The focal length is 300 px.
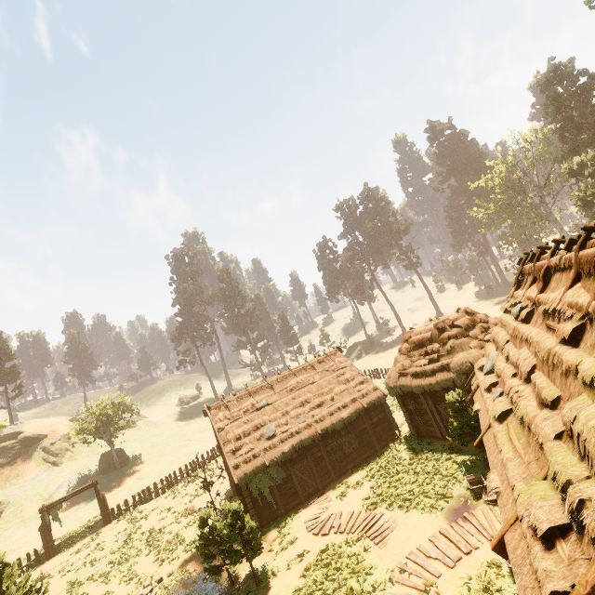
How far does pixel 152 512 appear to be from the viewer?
25.4m

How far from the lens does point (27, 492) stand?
38.8m

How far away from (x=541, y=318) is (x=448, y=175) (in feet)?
239

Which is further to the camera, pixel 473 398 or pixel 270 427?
pixel 270 427

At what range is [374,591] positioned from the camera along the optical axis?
9.87m

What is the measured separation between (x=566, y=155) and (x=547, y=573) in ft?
152

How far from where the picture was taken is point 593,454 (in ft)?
13.1

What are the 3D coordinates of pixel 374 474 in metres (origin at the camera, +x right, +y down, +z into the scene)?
(4.63, 10.70, 17.97)

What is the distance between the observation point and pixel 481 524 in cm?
1066

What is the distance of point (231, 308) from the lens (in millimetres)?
75875

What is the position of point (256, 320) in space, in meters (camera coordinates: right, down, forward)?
(-10.92, 6.01, 78.50)

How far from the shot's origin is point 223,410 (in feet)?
74.0

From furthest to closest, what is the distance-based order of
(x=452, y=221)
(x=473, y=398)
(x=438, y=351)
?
(x=452, y=221) → (x=438, y=351) → (x=473, y=398)

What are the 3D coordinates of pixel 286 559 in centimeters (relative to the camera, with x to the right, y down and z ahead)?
(-51, 1255, 1427)

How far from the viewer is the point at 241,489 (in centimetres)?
1833

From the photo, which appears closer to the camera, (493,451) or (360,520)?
(493,451)

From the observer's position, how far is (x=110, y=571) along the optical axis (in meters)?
19.8

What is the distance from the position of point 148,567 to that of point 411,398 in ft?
66.4

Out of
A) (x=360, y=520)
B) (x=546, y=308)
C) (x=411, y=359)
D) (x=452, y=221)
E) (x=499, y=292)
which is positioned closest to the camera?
(x=546, y=308)

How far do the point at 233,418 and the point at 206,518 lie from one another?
7.61m

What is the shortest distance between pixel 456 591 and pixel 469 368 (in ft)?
29.6

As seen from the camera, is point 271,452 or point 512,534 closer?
point 512,534

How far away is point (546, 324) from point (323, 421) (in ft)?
54.1
